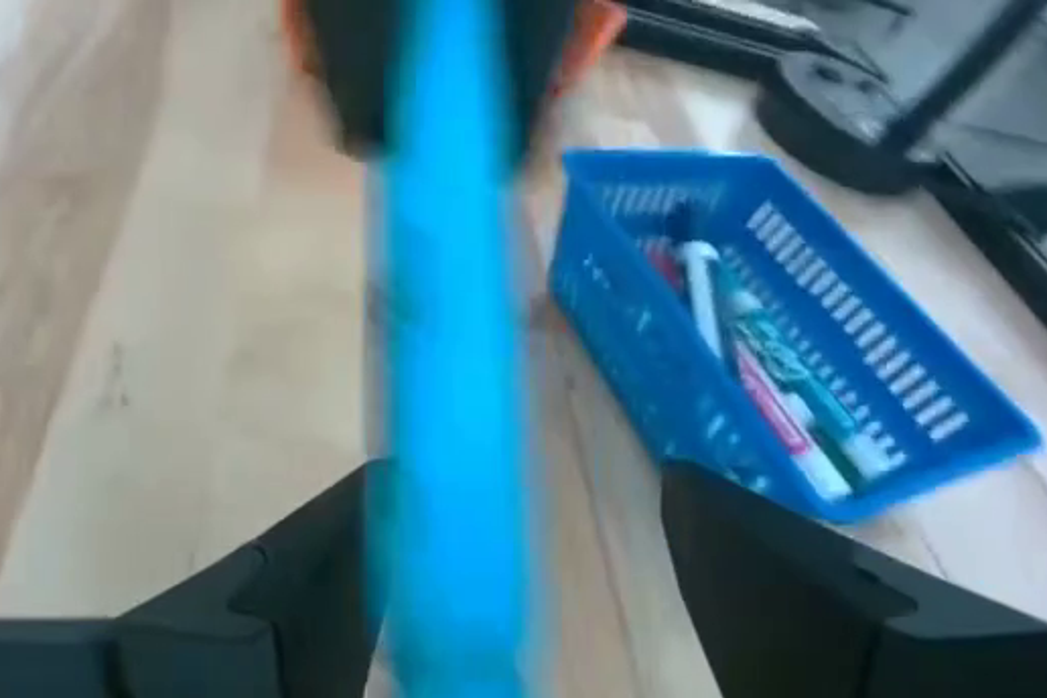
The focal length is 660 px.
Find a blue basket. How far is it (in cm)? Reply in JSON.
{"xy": [944, 423], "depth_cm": 23.4}
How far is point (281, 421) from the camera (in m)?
0.203
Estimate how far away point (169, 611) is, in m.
0.059
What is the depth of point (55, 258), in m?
0.217
